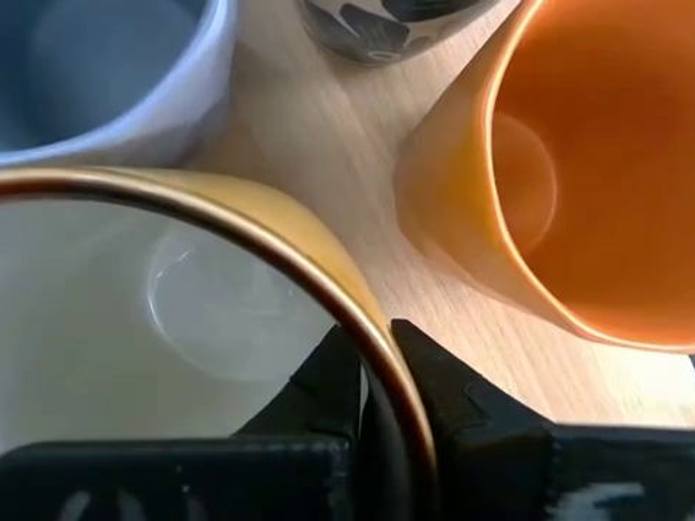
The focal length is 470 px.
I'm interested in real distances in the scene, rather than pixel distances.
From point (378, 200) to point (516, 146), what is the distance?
0.059 meters

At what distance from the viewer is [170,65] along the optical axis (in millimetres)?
172

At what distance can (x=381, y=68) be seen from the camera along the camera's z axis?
0.611 ft

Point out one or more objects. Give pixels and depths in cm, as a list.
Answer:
- blue-grey mug (60,73): 16.5 cm
- orange mug (623,159): 15.7 cm
- cream mug (118,319): 14.0 cm

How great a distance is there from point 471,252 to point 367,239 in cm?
7.5

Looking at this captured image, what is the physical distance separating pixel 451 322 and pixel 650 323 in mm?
90

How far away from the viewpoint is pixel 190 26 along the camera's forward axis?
172mm

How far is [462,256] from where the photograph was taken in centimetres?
12.8

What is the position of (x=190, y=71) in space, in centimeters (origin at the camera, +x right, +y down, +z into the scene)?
(-3.0, -3.6, 8.8)

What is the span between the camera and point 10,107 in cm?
14.6

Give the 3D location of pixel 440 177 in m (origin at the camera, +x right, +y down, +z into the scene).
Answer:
(0.024, -0.021, 0.121)

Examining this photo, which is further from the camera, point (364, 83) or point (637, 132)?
point (364, 83)

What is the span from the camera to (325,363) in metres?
0.080

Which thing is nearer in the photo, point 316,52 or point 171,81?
point 171,81

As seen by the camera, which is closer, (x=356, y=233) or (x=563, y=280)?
(x=563, y=280)

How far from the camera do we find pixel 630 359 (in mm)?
215

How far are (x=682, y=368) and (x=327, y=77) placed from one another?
20.5 centimetres

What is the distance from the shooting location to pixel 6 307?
0.108 metres
